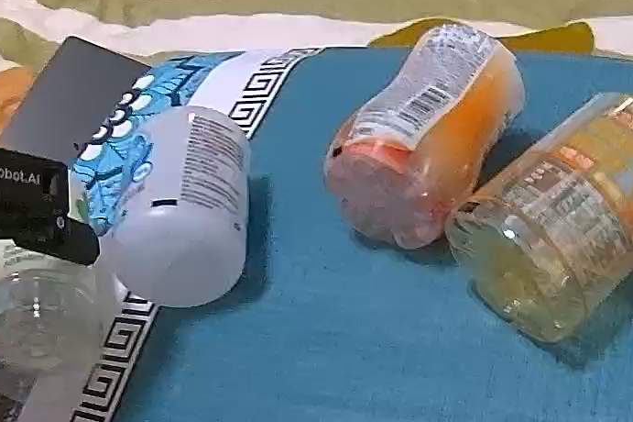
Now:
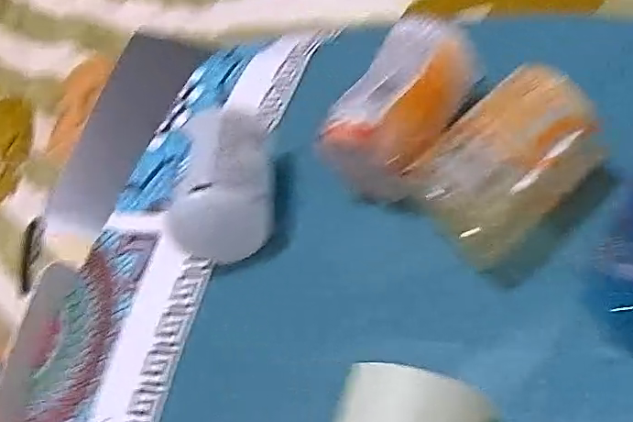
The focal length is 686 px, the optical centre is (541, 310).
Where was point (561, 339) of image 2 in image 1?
out of view
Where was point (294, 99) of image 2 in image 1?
[269, 116]
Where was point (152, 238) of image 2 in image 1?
hidden
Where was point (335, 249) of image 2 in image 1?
[333, 300]
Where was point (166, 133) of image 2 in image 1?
[102, 144]
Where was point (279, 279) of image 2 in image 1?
[255, 333]
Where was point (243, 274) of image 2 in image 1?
[205, 322]
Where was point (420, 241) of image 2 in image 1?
[451, 299]
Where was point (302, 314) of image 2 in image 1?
[289, 381]
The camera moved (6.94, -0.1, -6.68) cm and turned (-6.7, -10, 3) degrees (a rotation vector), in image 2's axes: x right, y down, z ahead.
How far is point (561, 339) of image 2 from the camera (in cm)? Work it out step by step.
Same point in image 1: out of view, so can't triangulate
Depth ≈ 29.0 cm
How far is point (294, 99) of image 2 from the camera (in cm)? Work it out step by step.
Same point in image 1: (269, 116)
Lens distortion: too large to triangulate
Depth ≈ 41.3 cm
